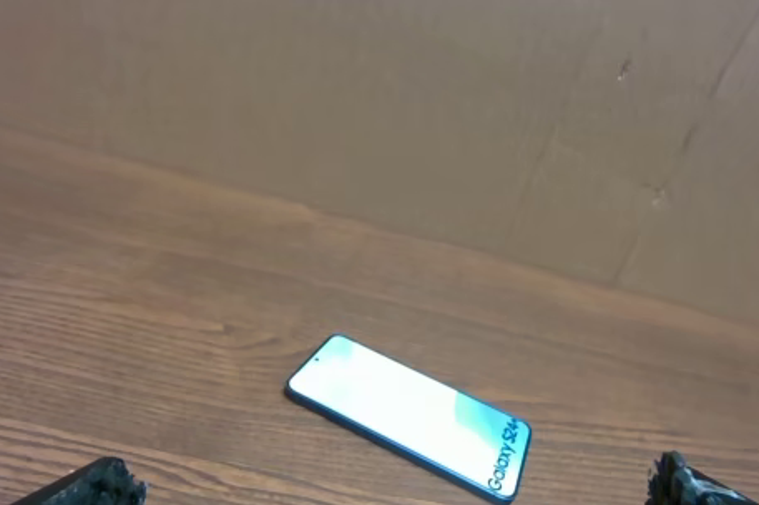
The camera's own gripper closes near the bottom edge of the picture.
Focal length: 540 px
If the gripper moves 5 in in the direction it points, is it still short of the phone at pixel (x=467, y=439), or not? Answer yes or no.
yes
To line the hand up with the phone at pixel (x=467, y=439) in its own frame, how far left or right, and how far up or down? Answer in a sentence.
In the tool frame, pointing the fingers straight at the phone at pixel (x=467, y=439) calls for a shift of 1.7 in right and 6.4 in down.
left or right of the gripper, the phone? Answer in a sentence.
Relative to the gripper, the phone is on the right.
